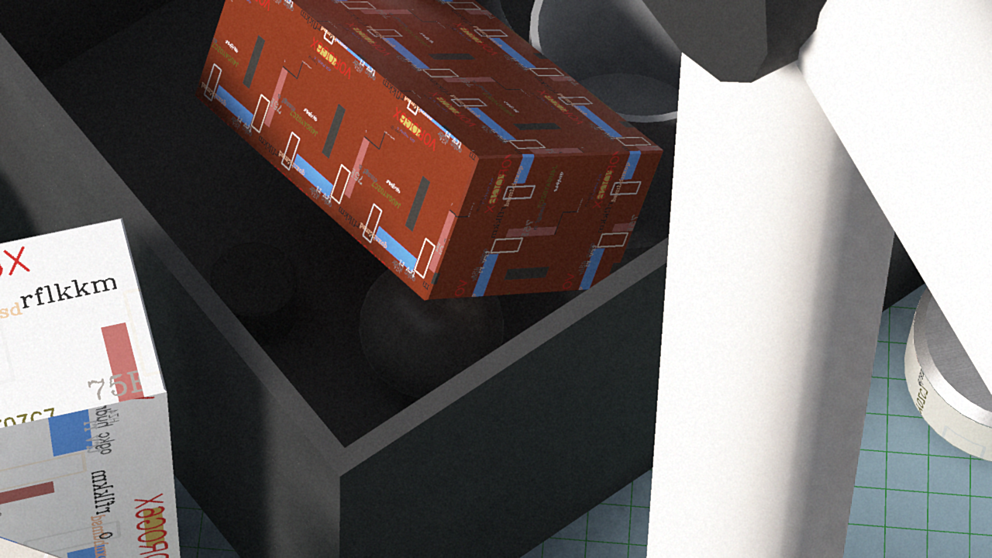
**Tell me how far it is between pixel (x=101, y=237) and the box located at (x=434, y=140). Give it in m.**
0.14 m

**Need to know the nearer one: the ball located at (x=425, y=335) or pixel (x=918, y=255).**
pixel (x=918, y=255)

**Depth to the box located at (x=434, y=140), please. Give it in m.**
1.35 m

